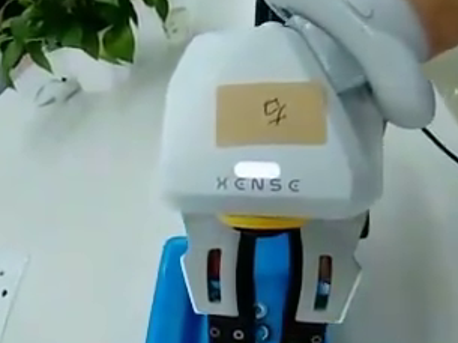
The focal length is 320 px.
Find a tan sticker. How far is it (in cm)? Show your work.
Position in the image: (257, 113)
Opposite edges: (216, 115), (324, 113)
Apparent size = sqrt((324 - 216)**2 + (115 - 113)**2) = 108 px
Physical size ~ 2.5 cm
Depth = focal length * physical size / apparent size = 320 * 2.5 / 108 = 7.4 cm
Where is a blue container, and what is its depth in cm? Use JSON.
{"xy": [177, 339], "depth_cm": 23.5}
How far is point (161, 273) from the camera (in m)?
0.23
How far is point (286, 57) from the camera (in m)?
0.07
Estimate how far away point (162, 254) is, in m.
0.24
